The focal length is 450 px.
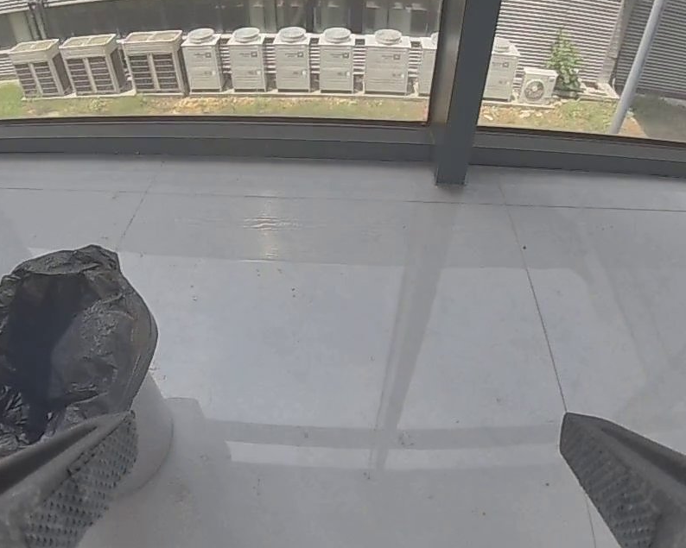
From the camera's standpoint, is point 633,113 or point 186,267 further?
point 633,113

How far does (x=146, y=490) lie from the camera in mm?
563

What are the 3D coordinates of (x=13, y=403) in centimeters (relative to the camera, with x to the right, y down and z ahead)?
(-34.0, 14.4, 40.4)

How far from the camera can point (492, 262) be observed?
816mm

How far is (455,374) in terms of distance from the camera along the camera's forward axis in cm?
68.0

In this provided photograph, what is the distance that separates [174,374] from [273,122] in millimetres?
631

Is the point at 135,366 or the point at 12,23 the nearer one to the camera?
the point at 135,366

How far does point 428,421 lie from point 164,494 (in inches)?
14.76

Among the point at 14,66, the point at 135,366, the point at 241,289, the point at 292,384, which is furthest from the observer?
the point at 14,66

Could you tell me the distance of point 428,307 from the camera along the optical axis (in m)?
0.757

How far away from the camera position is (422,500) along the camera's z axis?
0.563 metres

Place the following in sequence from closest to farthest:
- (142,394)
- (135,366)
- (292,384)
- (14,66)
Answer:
1. (135,366)
2. (142,394)
3. (292,384)
4. (14,66)

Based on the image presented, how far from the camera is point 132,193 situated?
935 millimetres

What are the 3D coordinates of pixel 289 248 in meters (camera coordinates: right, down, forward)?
(-0.101, -0.047, 0.841)

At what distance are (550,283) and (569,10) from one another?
1.848ft

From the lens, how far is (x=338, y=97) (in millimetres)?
988

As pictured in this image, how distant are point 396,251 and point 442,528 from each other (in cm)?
47.5

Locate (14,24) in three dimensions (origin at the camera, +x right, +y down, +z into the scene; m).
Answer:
(-0.799, -0.566, 0.824)

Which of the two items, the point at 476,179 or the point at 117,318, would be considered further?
the point at 476,179

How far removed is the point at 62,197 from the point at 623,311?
119.2 centimetres

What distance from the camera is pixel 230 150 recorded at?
3.320ft

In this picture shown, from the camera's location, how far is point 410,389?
2.179 ft

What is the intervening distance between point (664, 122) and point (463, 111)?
1.971ft
